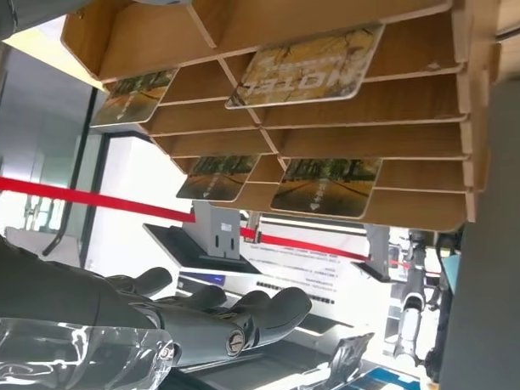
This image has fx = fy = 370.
Question: Given that the rack at <140, 40> won't move, must the card at <328, 184> go left or right to reach it?
Answer: left

Question: in the photo, does the card at <328, 184> have to go down or up to get to the rack at <140, 40>?
Answer: up

